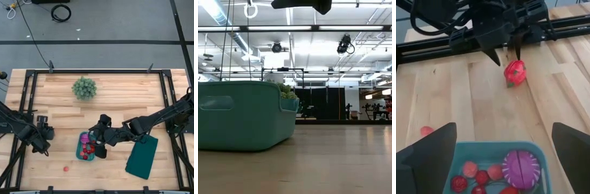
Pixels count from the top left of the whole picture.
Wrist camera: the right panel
lateral offset of the fruit @ (514, 72) from the gripper fingers? 0.041 meters right
how much further does the gripper need to advance to be level with the fruit @ (514, 72) 0.284 meters
